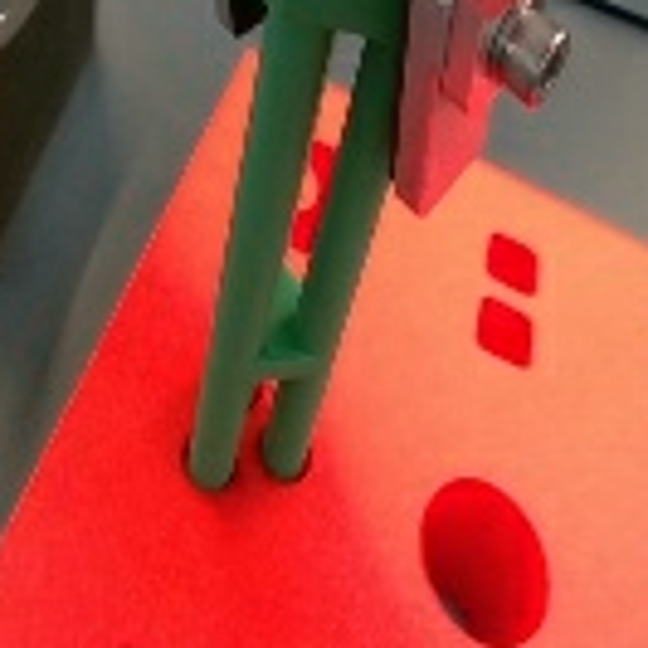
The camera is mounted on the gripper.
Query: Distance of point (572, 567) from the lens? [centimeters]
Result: Roughly 21.1 cm from the viewpoint.
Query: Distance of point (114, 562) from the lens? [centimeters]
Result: Roughly 18.0 cm from the viewpoint.
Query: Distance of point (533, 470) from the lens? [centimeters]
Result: Roughly 22.2 cm from the viewpoint.
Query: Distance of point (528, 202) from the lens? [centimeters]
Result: Roughly 27.9 cm from the viewpoint.
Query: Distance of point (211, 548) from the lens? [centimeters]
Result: Roughly 18.8 cm from the viewpoint.
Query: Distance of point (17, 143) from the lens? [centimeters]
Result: Roughly 26.6 cm from the viewpoint.
